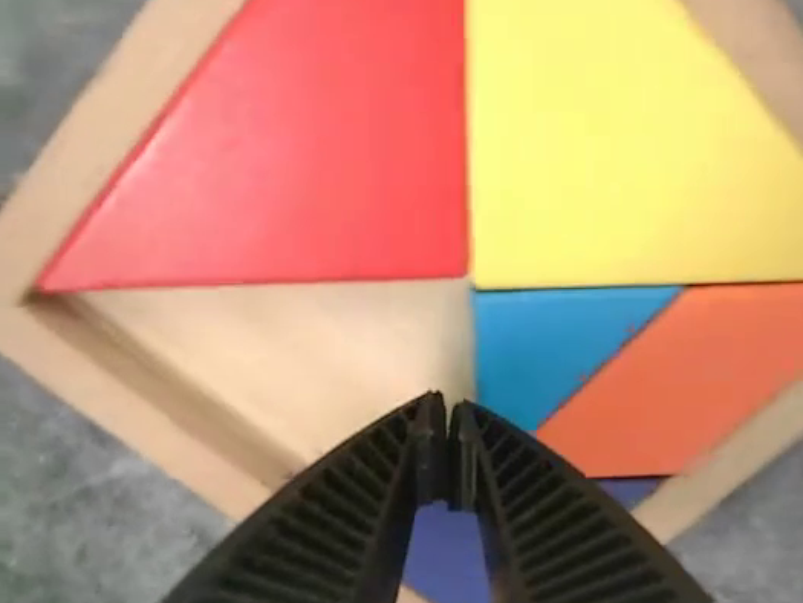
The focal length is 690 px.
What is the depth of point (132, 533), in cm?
13.9
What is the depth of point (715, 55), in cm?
10.1
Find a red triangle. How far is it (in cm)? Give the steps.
Position in the image: (305, 140)
Endpoints: (249, 1), (253, 283)
Span in the image = sqrt((253 - 249)^2 + (283 - 1)^2) = 282 px
Physical span: about 4.2 cm
Distance from the camera = focal length * physical span / span in the image = 690 * 4.2 / 282 = 10.3 cm
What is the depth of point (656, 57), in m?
0.10
